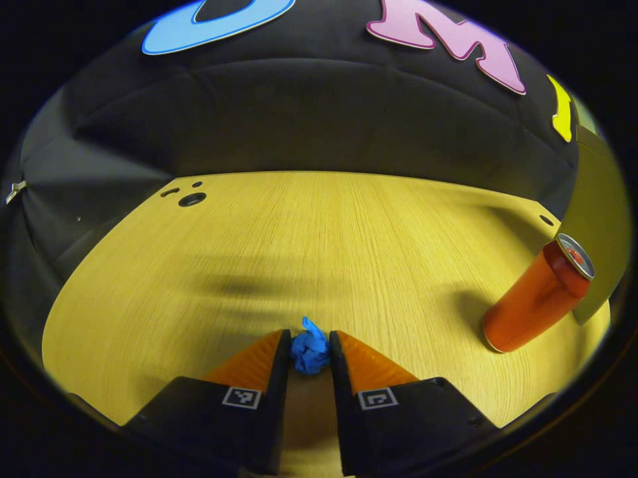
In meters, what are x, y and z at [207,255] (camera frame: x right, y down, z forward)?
(-0.119, 0.019, 0.204)

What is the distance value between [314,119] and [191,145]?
0.243 meters

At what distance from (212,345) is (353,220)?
222 mm

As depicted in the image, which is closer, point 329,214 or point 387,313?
point 387,313

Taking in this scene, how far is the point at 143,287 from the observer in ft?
0.513

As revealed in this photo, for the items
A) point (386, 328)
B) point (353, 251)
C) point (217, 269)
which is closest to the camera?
point (386, 328)

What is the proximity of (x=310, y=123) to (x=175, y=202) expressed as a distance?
27.6cm

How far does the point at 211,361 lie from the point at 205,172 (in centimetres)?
41.6

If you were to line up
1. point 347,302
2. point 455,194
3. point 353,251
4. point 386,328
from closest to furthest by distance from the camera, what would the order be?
point 386,328 < point 347,302 < point 353,251 < point 455,194

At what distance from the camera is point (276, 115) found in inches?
11.61

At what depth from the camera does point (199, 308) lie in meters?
0.151

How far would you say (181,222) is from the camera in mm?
254

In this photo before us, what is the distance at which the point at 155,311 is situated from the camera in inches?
5.47

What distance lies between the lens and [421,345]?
132mm

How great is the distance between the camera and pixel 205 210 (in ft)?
0.918

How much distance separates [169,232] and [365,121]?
359mm

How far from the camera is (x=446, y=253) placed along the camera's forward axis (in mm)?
223

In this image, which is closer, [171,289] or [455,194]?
[171,289]

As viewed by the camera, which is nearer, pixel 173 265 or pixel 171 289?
pixel 171 289

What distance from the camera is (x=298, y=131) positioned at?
323mm

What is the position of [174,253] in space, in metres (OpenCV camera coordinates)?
(-0.163, 0.018, 0.201)

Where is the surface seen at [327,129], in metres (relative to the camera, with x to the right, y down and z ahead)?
(0.018, -0.213, 0.321)

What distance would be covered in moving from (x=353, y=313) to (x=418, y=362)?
0.234ft
